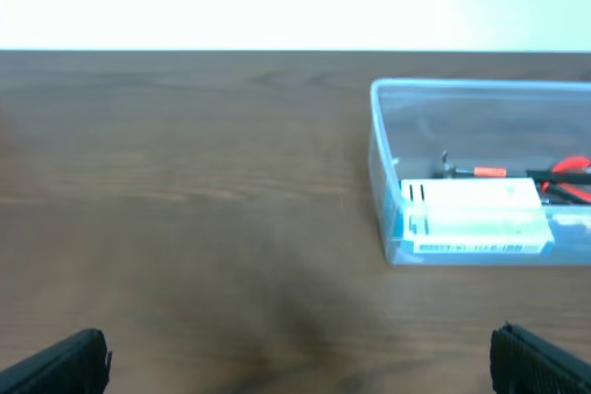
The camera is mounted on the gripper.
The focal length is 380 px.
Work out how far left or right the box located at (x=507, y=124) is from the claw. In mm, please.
237 mm to the right
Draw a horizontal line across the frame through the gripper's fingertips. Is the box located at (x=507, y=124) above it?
yes
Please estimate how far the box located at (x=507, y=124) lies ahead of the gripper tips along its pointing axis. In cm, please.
37.0 cm
